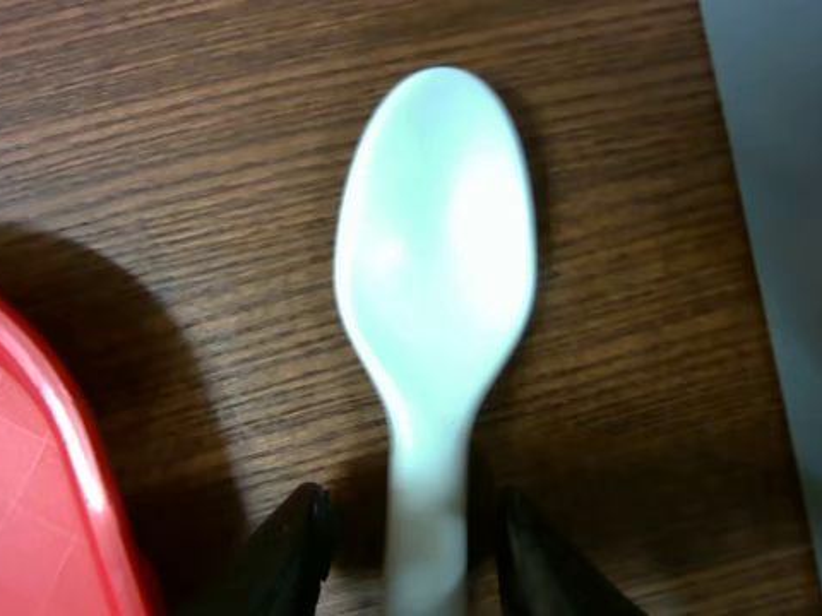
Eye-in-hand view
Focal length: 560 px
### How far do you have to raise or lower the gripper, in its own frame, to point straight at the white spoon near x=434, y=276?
1.5 inches up

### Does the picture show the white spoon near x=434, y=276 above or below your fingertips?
above

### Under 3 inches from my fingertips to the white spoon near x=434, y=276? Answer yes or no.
yes

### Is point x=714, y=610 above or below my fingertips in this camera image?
below

